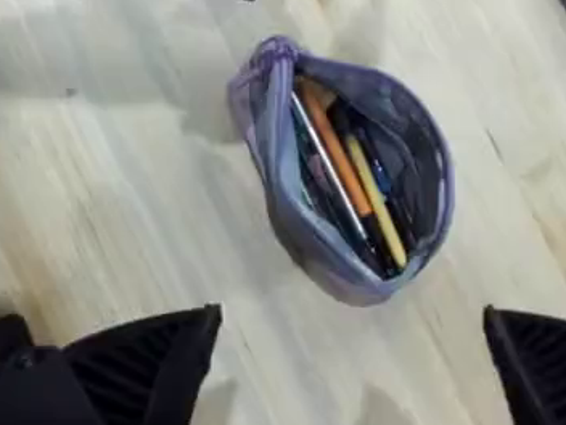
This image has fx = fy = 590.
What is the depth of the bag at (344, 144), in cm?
42.1
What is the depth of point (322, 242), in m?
0.399
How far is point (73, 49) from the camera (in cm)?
46.4
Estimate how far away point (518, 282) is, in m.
0.512
